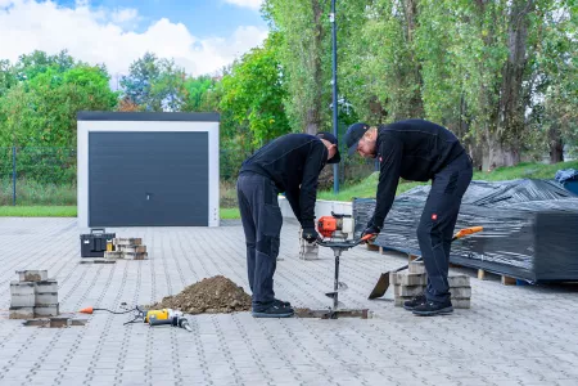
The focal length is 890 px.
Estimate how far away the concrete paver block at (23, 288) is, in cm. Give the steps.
Endpoints: (9, 288), (34, 288)
Actual size ≈ 25.1 cm
Apparent size = 34 - 9 = 25 px
Depth = focal length * actual size / apparent size = 890 * 25.1 / 25 = 893.6 cm
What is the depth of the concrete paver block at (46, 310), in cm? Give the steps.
Endpoints: (34, 312), (59, 309)
Actual size ≈ 25.9 cm
Apparent size = sqrt((59 - 34)^2 + (312 - 309)^2) = 25 px
Depth = focal length * actual size / apparent size = 890 * 25.9 / 25 = 922.0 cm
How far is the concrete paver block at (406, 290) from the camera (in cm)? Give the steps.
Endpoints: (393, 290), (423, 291)
Actual size ≈ 33.0 cm
Apparent size = sqrt((423 - 393)^2 + (291 - 290)^2) = 30 px
Depth = focal length * actual size / apparent size = 890 * 33.0 / 30 = 979.0 cm
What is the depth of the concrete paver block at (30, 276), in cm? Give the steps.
Endpoints: (16, 273), (47, 273)
Actual size ≈ 32.5 cm
Apparent size = 47 - 16 = 31 px
Depth = focal length * actual size / apparent size = 890 * 32.5 / 31 = 933.1 cm
